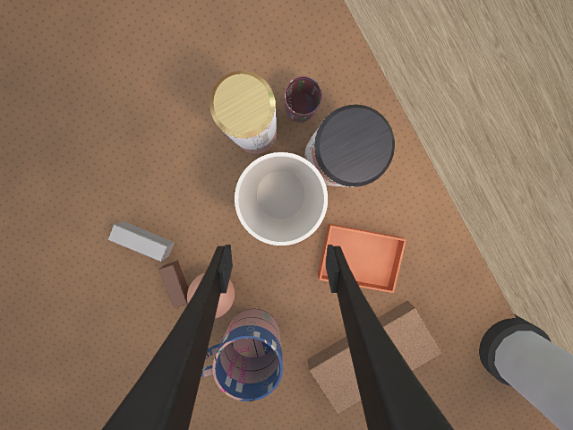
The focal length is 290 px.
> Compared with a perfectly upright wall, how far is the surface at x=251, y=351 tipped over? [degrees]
90 deg
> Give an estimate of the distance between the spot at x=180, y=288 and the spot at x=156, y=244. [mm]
63 mm
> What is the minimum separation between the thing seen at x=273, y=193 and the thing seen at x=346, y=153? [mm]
4 mm
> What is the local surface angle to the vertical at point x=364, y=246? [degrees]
90 deg
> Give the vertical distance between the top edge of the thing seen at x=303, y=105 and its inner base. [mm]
45 mm
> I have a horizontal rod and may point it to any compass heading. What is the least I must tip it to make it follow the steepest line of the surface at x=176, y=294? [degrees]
1 deg
